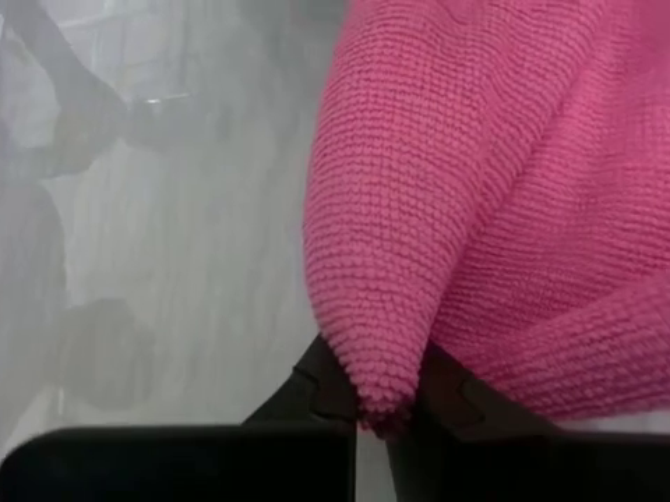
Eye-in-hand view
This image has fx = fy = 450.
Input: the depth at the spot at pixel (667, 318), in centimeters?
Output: 8.7
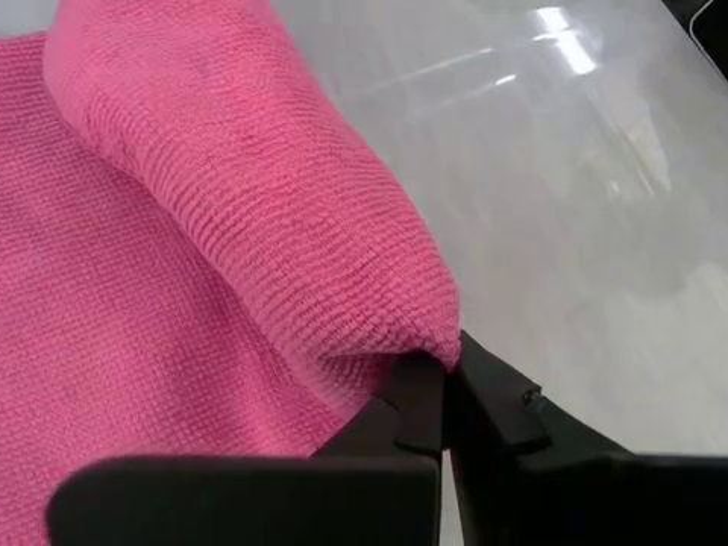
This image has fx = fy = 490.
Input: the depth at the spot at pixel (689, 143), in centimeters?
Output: 20.7
